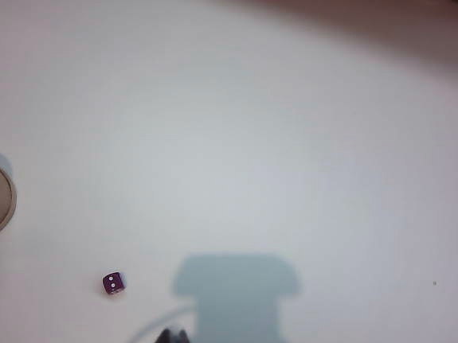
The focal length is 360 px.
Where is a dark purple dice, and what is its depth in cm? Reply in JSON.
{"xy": [113, 282], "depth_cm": 25.4}
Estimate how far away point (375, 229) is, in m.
0.29
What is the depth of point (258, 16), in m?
0.38
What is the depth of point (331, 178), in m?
0.30
